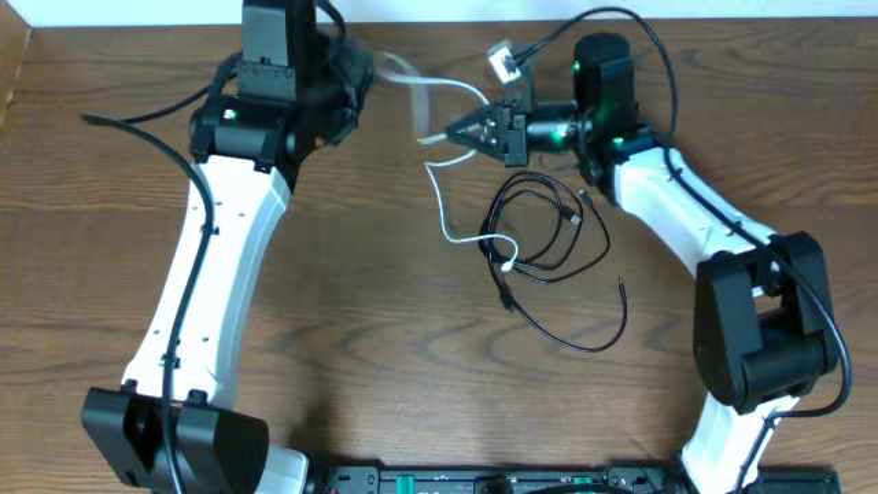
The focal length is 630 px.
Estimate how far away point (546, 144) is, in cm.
72.4
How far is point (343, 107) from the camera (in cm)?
62.4
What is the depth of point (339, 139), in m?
0.66
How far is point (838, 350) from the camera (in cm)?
48.8
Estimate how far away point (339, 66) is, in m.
0.62
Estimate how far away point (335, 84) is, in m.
0.60
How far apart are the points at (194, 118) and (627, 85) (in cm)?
42.1
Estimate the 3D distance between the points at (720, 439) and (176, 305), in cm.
49.2
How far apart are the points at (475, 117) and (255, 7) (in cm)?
31.0
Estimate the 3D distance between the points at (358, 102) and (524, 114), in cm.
18.2
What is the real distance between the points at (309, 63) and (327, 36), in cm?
9.1
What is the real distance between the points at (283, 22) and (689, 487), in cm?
62.3
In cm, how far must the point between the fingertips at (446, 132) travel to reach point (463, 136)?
2.1
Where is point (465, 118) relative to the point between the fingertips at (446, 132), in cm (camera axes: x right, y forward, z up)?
2.3, -1.6, 1.3
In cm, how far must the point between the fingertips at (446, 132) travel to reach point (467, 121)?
3.2
